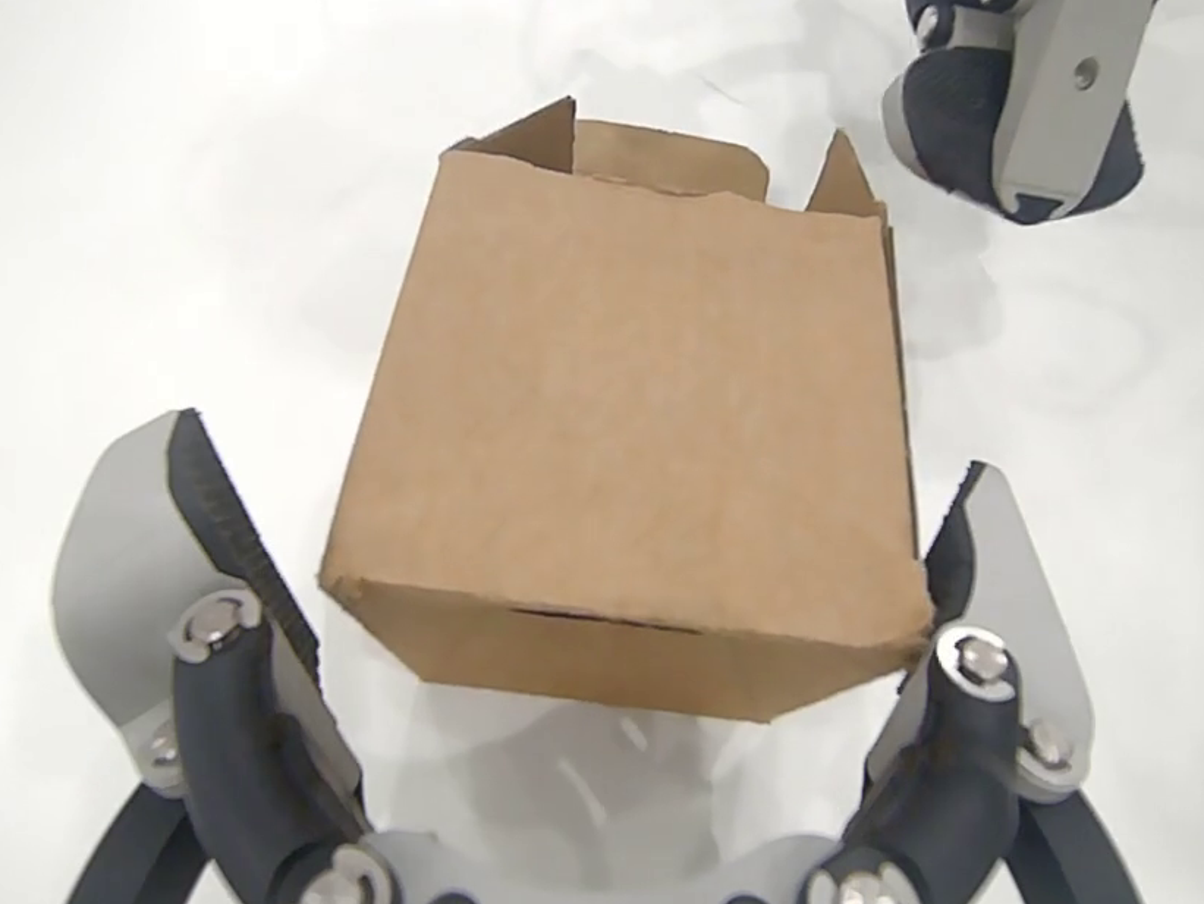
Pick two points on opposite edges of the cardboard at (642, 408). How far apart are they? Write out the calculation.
Physical span ≈ 7.8 cm
Edge pixels: (376, 375), (907, 442)
Span in pixels = √((907 − 376)² + (442 − 375)²) = 535 px
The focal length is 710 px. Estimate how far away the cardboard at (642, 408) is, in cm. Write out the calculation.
Depth = focal length × physical span / span in pixels = 710 × 7.8 / 535 = 10.4 cm
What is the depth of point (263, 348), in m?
0.20
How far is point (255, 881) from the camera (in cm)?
6.1
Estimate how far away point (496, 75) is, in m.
0.26
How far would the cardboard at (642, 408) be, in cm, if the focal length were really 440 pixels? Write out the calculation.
Depth = focal length × physical span / span in pixels = 440 × 7.8 / 535 = 6.4 cm
